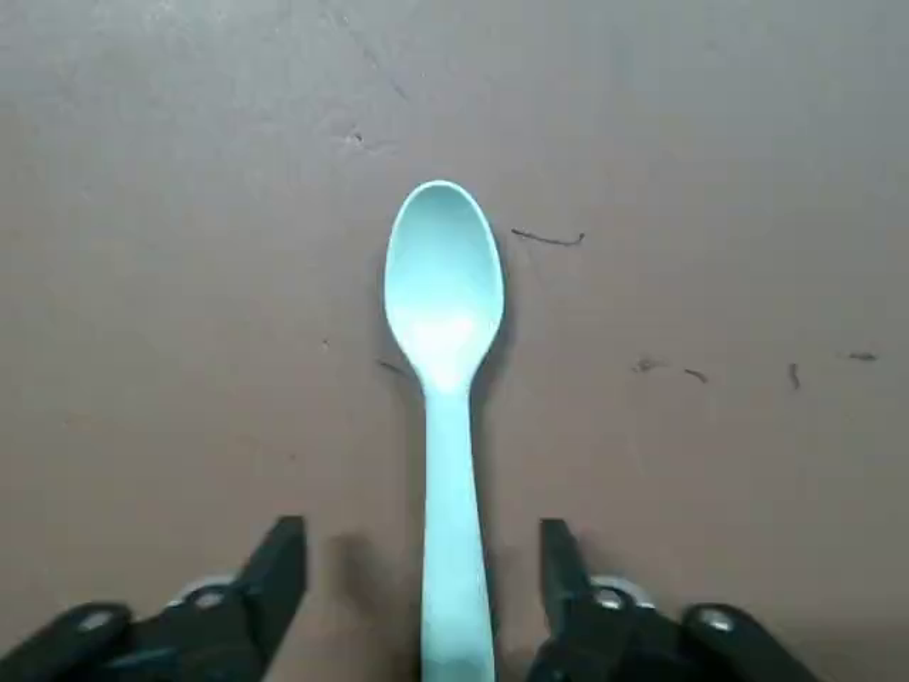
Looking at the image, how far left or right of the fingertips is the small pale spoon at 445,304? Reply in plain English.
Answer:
0.005 m to the right to line up with the small pale spoon at 445,304.
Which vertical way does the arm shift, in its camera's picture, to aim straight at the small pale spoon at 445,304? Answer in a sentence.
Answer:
The answer is up.
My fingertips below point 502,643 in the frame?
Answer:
No.
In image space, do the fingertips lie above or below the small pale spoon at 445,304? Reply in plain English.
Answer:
The fingertips appear below the small pale spoon at 445,304 in the photo.
